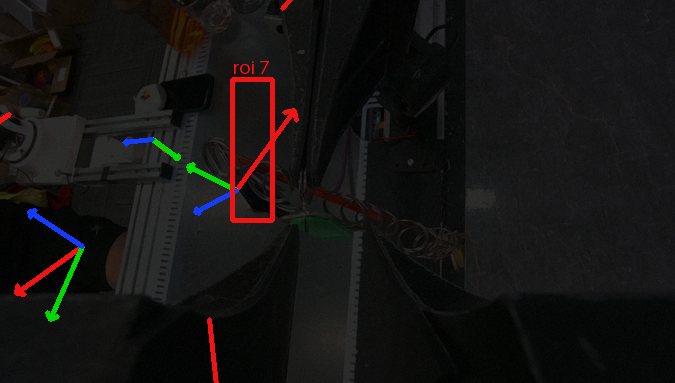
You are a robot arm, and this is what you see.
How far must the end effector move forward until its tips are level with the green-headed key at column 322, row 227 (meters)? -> 0.013 m.
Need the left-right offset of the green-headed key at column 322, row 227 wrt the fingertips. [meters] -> 0.004 m to the left.
